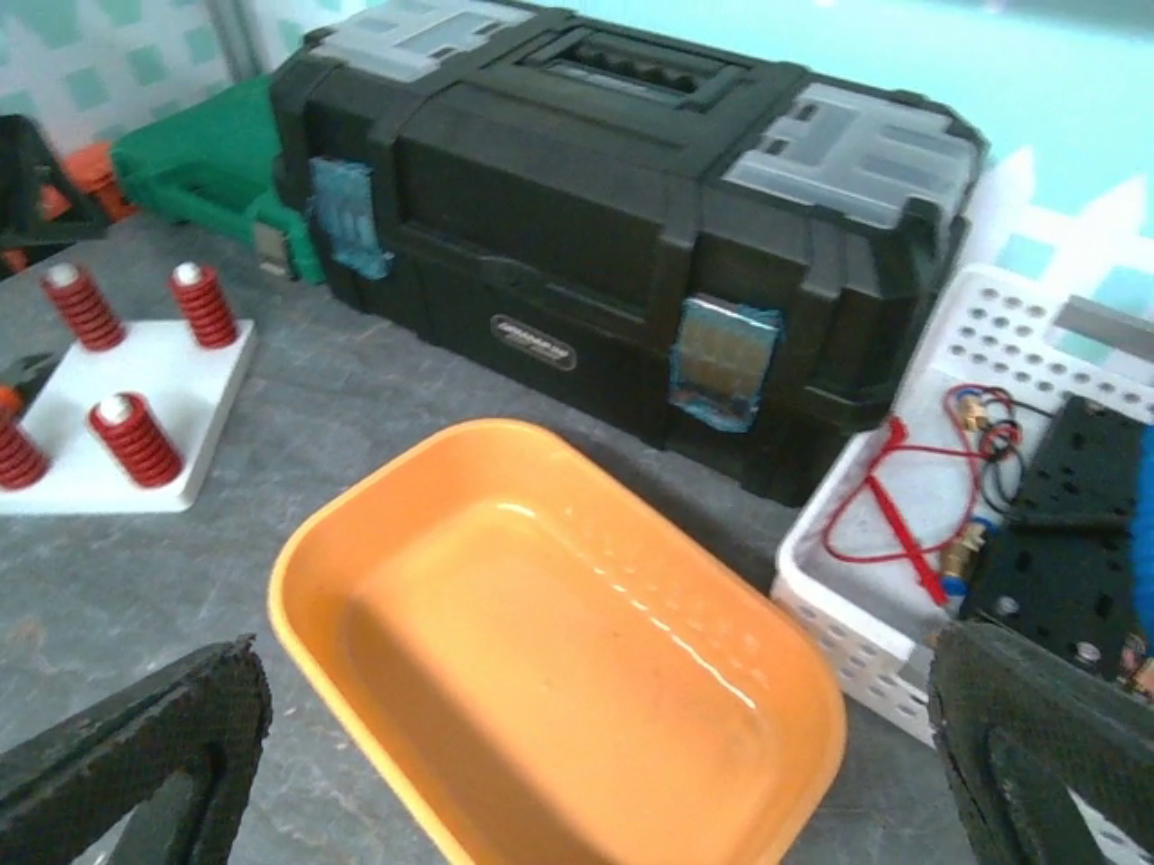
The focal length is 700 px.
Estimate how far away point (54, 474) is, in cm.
41.1
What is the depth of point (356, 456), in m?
0.439
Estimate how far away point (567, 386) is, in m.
0.451
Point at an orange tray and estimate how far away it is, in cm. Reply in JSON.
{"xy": [570, 692], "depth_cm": 34.4}
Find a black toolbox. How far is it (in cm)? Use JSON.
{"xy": [695, 242], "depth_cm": 32.2}
